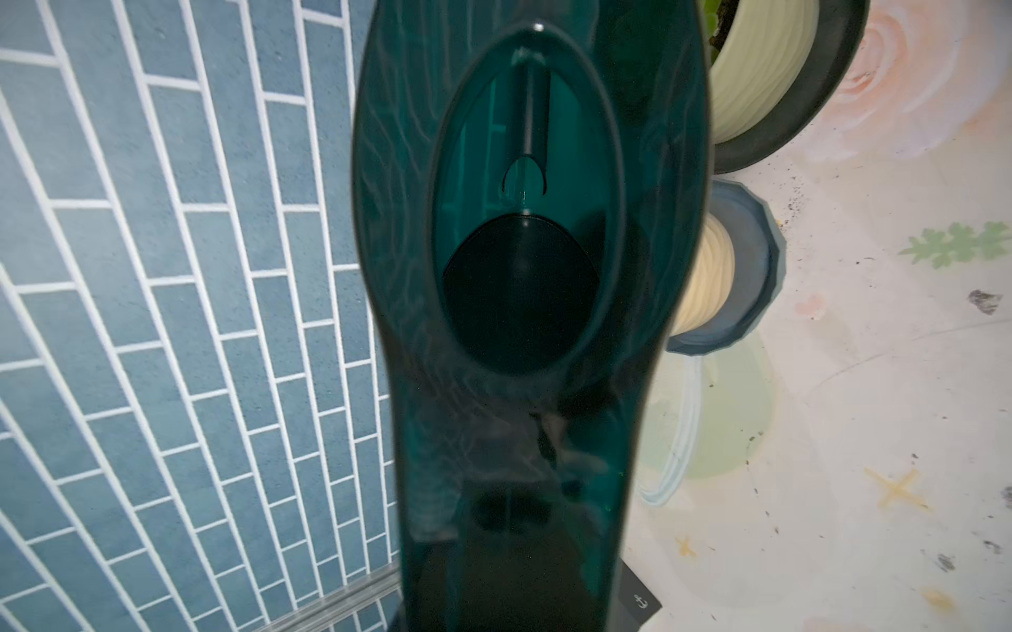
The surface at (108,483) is 49.8 cm above the countertop.
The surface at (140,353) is 43.2 cm above the countertop.
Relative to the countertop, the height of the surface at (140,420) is 45.3 cm.
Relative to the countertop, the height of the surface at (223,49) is 31.0 cm.
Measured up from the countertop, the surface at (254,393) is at 35.0 cm.
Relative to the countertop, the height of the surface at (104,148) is 40.2 cm.
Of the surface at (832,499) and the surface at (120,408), the surface at (832,499) is lower.
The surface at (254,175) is 30.6 cm above the countertop.
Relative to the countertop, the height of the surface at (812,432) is 0.0 cm.
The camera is 31.8 cm above the countertop.
